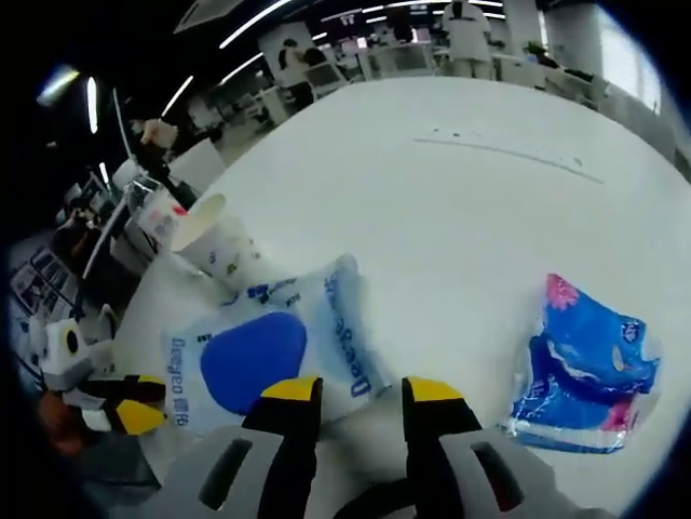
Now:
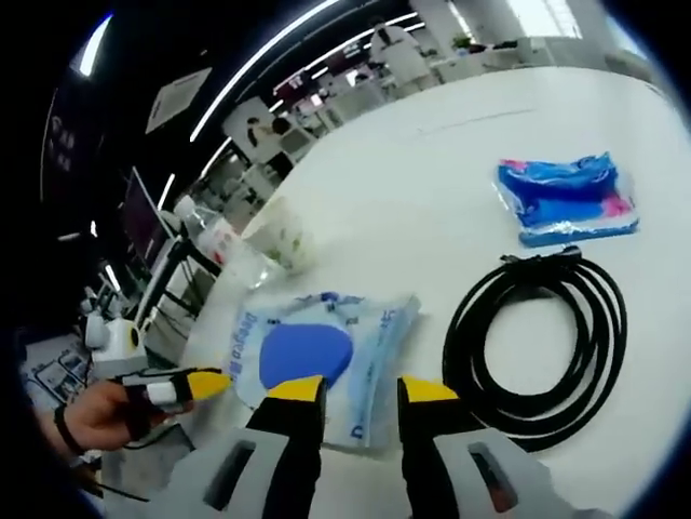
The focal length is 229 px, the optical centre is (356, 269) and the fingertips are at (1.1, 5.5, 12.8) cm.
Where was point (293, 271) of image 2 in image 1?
[229, 288]
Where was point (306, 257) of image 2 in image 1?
[244, 281]
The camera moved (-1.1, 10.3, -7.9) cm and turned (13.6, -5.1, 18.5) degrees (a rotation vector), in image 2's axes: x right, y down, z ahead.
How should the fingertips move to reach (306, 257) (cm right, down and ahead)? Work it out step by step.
Match in image 1: (244, 281)
Lens distortion: small
With the camera's turn undone = (244, 281) rotated by (-13.6, 5.1, -18.5) degrees = (281, 368)
Disparity in y = 368 - 257 = 111 px
Pixels from centre = 368 - 269 = 99 px
Depth = (focal length × move down - pixels from centre × move ahead) / disparity = (229 × 10.3 - 99 × (-7.9)) / 111 = (2358.7 - (-782.1)) / 111 = 3140.8 / 111 = 28.3 cm
Right of the camera = (x - centre x) × depth / focal length = (306 - 356) × 28.3 / 229 = -6.2 cm
Down from the camera = (y - centre y) × depth / focal length = (257 - 269) × 28.3 / 229 = -1.5 cm
From the fingertips = (right, down, depth) - fingertips = (-6.2, -1.5, 28.3) - (1.1, 5.5, 12.8) = (-7.3, -7.0, 15.5) cm
Between the fingers? no
